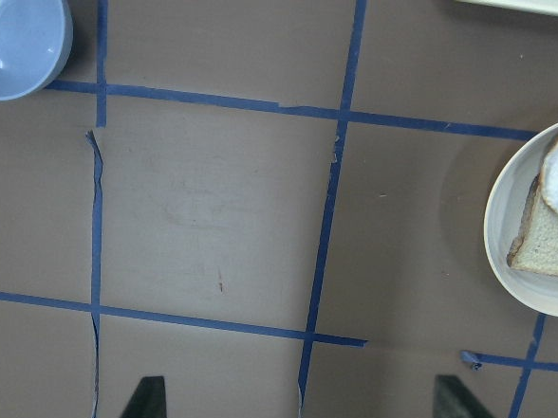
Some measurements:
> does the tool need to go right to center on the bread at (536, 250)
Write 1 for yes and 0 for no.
1
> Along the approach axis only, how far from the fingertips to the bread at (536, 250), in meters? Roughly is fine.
0.27 meters
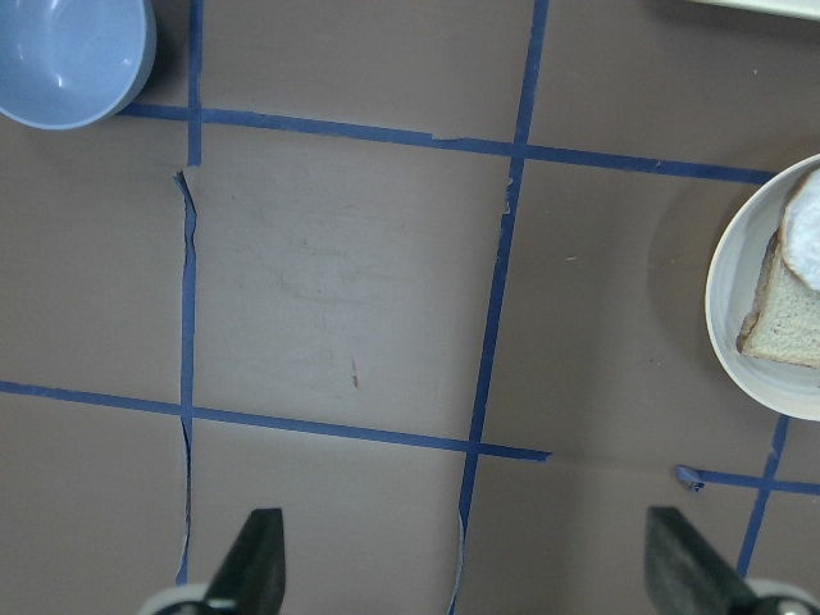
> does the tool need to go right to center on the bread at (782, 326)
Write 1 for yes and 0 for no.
1
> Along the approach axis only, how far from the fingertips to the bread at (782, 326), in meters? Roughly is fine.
0.28 meters
